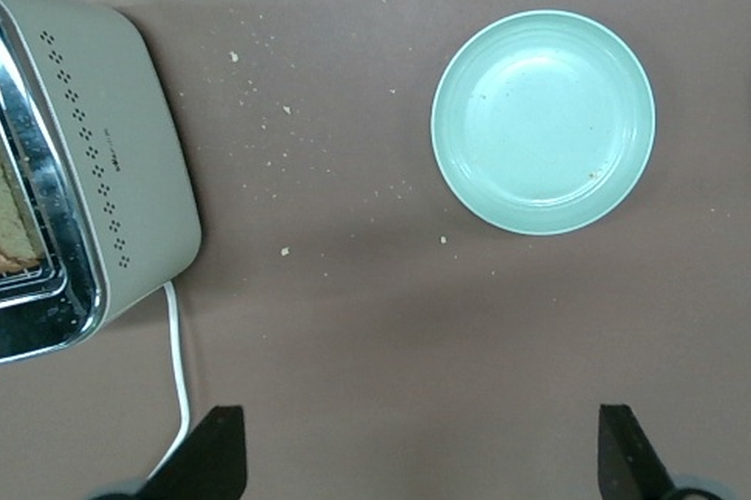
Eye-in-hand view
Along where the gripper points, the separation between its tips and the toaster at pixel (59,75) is 24.0 cm.
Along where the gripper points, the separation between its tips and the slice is 19.0 cm.
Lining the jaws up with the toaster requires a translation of 25.6 cm to the left and 11.8 cm up.
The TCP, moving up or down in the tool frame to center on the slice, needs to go 1.5 cm up.
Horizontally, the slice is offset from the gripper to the left.
